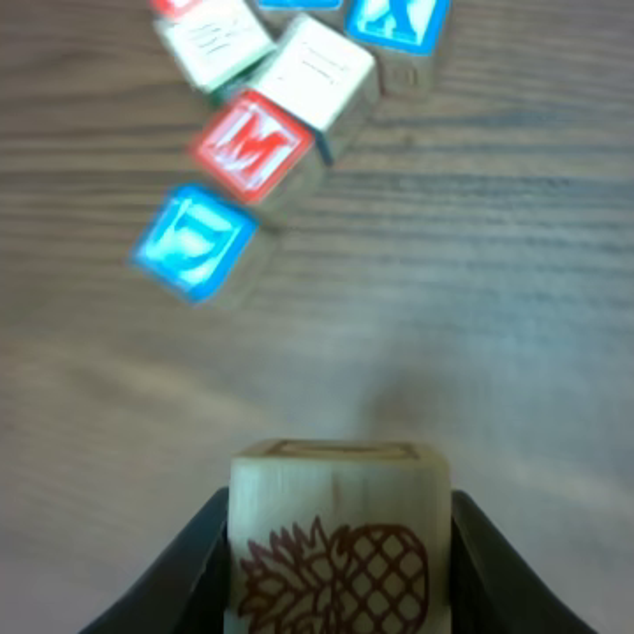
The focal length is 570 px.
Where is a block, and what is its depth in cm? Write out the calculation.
Location: (205, 249)
Opposite edges: (178, 294), (232, 205)
Size in pixels = √((232 - 178)² + (294 - 205)²) = 104 px
Physical size ≈ 3.4 cm
Distance from the camera = focal length · physical size / size in pixels = 570 · 3.4 / 104 = 18.6 cm
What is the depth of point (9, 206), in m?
0.232
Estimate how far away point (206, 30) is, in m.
0.195
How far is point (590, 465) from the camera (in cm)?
18.9
